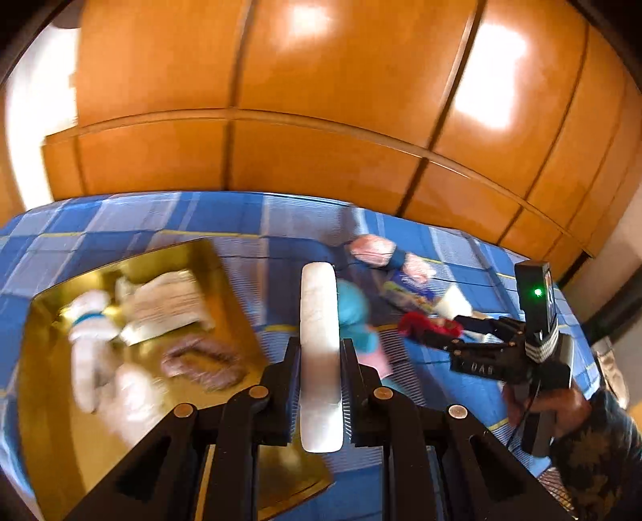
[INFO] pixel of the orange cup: Can't see any orange cup
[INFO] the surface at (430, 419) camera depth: 6 cm
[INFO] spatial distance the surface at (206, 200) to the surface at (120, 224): 16 cm
